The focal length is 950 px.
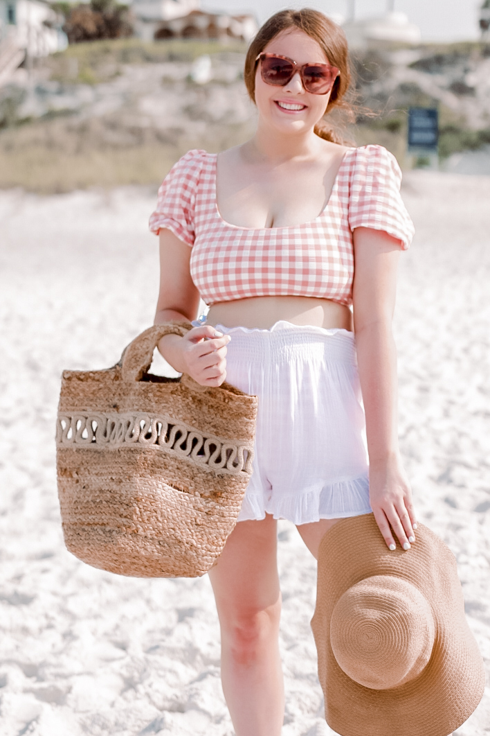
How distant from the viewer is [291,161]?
2.10 metres

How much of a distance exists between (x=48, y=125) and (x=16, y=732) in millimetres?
23188

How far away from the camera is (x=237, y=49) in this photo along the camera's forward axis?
3581cm

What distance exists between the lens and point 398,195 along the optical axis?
2020 millimetres

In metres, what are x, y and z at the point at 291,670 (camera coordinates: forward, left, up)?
(3.31, -0.16, -1.03)

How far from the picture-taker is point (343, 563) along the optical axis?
73.6 inches

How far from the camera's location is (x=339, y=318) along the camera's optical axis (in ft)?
6.79

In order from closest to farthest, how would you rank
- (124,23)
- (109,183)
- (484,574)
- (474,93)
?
(484,574), (109,183), (474,93), (124,23)

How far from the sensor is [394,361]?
1.99 meters

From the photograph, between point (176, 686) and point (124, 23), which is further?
point (124, 23)

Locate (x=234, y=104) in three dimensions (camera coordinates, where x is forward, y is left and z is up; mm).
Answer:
(28463, 320, 7925)

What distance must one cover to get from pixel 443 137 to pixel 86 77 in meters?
11.8

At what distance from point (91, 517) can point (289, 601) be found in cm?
204

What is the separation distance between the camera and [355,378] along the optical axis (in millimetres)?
2059

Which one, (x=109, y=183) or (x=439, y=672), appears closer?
(x=439, y=672)

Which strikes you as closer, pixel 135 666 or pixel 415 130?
pixel 135 666

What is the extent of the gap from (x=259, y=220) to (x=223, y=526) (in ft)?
2.12

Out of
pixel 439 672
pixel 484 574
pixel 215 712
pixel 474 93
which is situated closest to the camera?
pixel 439 672

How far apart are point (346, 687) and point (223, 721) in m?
1.36

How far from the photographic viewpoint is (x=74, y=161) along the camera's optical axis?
19493 millimetres

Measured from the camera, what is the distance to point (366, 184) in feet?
6.55

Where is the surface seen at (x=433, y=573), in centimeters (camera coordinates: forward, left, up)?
(183, -36, -39)

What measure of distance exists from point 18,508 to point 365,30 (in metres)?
44.2
